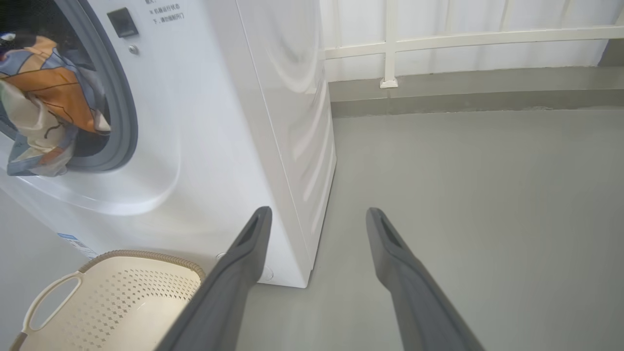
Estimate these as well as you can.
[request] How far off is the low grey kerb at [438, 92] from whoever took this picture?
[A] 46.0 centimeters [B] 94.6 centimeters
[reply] [B]
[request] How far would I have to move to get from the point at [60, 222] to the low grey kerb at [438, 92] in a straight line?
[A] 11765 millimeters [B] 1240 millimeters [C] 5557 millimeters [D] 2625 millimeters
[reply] [B]
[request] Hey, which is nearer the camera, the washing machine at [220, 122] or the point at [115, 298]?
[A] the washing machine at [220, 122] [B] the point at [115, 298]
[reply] [A]
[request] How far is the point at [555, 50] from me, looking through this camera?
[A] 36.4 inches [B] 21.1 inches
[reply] [A]
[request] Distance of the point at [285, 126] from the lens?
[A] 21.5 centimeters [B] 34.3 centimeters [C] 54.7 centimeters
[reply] [B]
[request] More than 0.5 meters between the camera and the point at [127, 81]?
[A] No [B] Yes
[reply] [A]
